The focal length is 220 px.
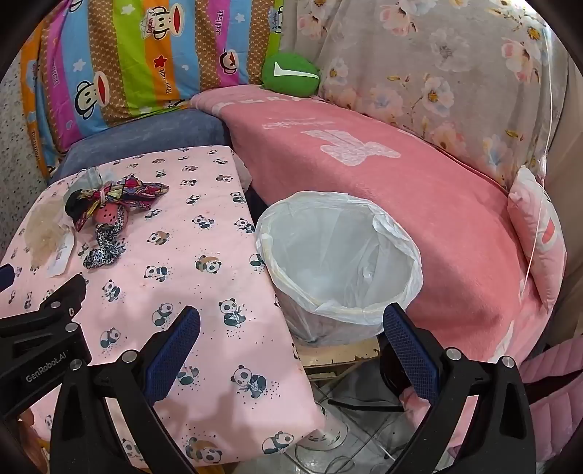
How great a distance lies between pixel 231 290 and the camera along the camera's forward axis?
0.27 meters

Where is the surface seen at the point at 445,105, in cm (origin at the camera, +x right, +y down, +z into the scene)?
(63.4, -58.1, 64.4)

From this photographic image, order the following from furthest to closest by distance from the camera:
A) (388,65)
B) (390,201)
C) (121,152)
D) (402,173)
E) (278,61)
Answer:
(278,61), (388,65), (121,152), (402,173), (390,201)

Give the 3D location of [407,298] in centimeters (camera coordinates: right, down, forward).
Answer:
(15.2, 7.0, 26.7)

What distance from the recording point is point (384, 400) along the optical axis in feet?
2.50

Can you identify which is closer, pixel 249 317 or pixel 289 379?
pixel 289 379

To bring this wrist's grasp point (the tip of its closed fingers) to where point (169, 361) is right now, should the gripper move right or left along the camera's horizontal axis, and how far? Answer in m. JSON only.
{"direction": "left", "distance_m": 0.050}

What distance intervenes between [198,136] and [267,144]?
37.3 cm

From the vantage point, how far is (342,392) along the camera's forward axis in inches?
31.90

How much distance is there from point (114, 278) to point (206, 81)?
3.791 ft

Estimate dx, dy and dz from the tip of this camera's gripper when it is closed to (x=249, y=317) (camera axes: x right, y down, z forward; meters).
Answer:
(-0.051, 0.045, 0.116)

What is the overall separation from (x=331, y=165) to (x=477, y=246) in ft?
1.20

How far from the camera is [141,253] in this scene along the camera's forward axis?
280 millimetres

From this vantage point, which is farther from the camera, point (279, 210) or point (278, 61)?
point (278, 61)

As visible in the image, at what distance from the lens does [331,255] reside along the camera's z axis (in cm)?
50.4

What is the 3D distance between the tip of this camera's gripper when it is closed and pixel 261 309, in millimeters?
136

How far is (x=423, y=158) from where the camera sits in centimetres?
62.9

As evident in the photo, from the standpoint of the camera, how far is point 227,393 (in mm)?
181

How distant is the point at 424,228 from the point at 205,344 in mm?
389

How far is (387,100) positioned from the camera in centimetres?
85.5

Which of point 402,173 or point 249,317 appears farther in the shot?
point 402,173

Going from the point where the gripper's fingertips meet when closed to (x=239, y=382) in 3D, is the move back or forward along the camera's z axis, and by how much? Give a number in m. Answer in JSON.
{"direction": "forward", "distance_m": 0.062}

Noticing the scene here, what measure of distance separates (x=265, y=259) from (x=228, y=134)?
763 millimetres

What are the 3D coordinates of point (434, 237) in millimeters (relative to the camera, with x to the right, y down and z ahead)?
(255, -15, 351)

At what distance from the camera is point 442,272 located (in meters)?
0.33

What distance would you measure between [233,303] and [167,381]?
0.19 m

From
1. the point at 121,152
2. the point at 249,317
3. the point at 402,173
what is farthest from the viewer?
the point at 121,152
